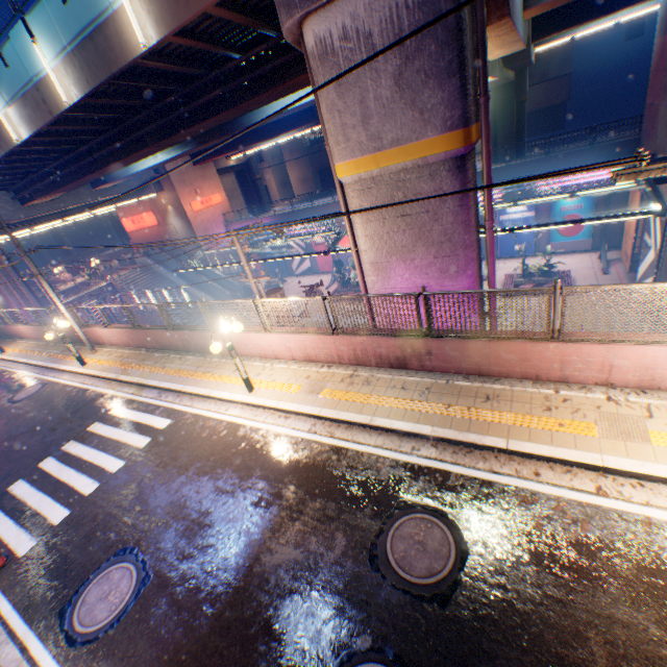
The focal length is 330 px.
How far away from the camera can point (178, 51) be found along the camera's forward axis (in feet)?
36.3

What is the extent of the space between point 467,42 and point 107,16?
413 inches

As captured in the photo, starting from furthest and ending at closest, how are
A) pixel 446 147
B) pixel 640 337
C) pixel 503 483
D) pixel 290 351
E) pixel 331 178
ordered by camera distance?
pixel 331 178 → pixel 290 351 → pixel 446 147 → pixel 640 337 → pixel 503 483

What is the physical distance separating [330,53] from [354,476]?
885 cm

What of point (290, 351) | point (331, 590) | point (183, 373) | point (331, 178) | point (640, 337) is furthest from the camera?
point (331, 178)

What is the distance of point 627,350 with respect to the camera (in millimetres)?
6105

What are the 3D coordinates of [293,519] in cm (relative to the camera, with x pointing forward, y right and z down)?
(621, -75, 347)

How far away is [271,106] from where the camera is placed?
1795cm

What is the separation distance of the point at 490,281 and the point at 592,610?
22.7ft

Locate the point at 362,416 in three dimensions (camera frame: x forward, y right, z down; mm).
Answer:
(7770, 668, 1930)

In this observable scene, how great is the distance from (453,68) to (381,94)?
1.46 metres

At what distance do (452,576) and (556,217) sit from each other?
27.5 metres

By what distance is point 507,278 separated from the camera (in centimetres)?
2431

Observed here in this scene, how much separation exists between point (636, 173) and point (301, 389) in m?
7.81

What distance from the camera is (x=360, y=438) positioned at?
7.48 m

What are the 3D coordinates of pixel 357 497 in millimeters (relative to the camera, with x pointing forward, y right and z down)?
(6254, 459, 3078)

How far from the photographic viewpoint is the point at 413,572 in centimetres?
496

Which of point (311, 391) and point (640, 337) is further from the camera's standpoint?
point (311, 391)

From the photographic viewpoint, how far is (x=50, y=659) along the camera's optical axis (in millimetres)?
5254

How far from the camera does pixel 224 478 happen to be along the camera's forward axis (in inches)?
296

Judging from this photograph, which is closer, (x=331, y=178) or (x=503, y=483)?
(x=503, y=483)

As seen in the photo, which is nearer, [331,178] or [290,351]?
[290,351]

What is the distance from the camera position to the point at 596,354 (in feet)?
21.0
